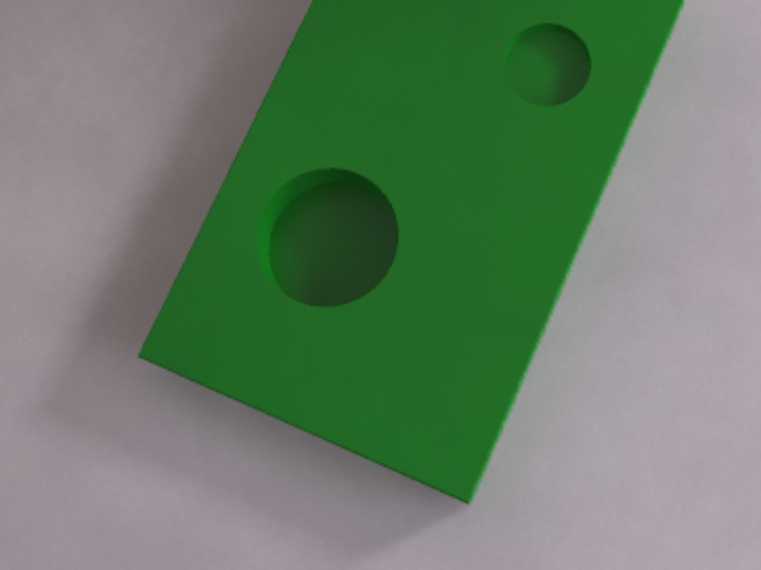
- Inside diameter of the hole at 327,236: 2.9 cm
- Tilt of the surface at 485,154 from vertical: 90 deg
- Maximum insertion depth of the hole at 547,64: 0.4 cm
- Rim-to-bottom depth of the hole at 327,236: 1.2 cm
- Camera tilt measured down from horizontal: 78 deg
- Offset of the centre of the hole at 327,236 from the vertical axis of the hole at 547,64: 5.7 cm
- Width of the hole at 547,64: 1.8 cm
